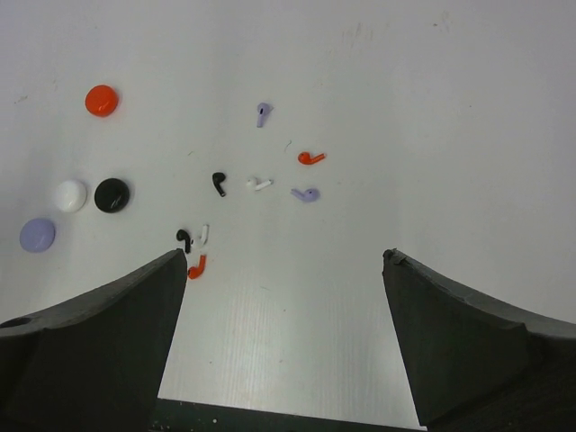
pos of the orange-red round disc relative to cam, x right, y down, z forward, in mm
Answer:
(-274, -179, 517)
